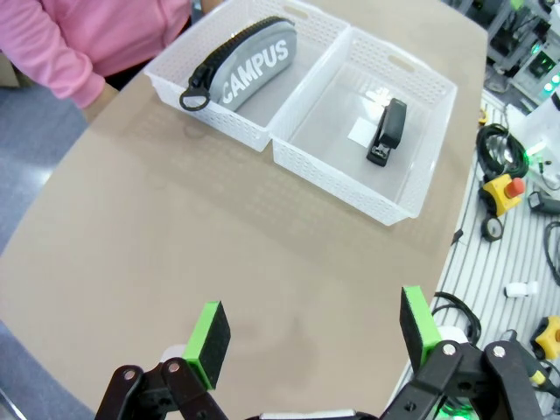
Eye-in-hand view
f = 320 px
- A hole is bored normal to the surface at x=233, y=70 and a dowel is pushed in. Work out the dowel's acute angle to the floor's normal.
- 86 degrees
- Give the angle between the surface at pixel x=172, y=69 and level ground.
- 79 degrees
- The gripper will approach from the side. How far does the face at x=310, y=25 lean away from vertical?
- 5 degrees
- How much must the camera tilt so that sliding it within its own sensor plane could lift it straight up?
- 69 degrees
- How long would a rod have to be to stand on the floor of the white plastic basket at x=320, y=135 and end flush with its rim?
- 7.2 cm
